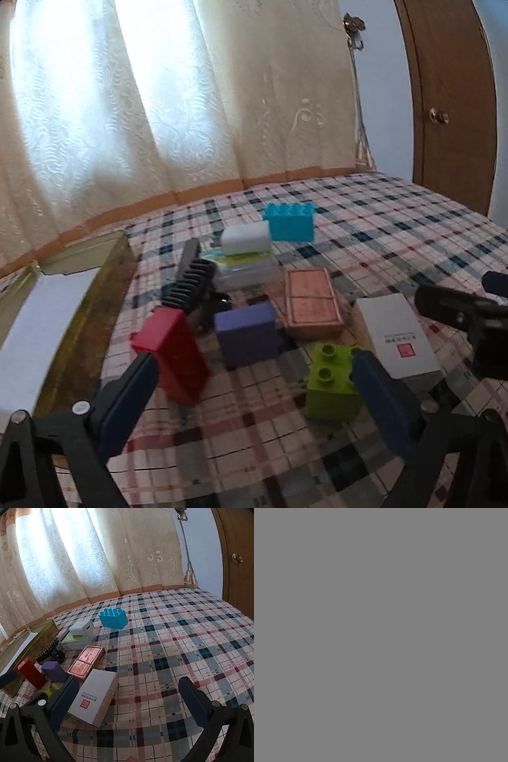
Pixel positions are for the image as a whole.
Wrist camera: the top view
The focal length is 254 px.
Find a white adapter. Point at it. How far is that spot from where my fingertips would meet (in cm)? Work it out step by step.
Where the fingertips would meet: pixel (253, 349), depth ≈ 13.1 cm
White adapter: pixel (245, 239), depth ≈ 24.5 cm
Forward = object depth - fingertip depth = 24.5 - 13.1 = 11.4 cm
Right of the fingertips ≈ -0.8 cm
Down from the fingertips ≈ -7.8 cm
Total distance = sqrt(forward^2 + right^2 + down^2) = sqrt(11.4^2 + (-0.8)^2 + (-7.8)^2) = 13.8 cm
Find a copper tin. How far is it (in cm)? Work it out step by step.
Position in the image: (312, 303)
Opposite edges: (285, 305), (339, 302)
Apparent size = sqrt((339 - 285)^2 + (305 - 302)^2) = 54 px
Real size ≈ 4.4 cm
Distance from the camera = focal length * real size / apparent size = 254 * 4.4 / 54 = 20.7 cm
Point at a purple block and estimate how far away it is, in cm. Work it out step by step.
Position in the image: (250, 332)
Opposite edges: (218, 343), (278, 327)
Apparent size = sqrt((278 - 218)^2 + (343 - 327)^2) = 62 px
Real size ≈ 4.1 cm
Distance from the camera = focal length * real size / apparent size = 254 * 4.1 / 62 = 16.8 cm
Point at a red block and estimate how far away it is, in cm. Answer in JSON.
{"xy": [172, 357], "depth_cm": 13.1}
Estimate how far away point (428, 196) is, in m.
0.43
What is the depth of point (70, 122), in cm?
33.5
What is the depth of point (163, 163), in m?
0.45
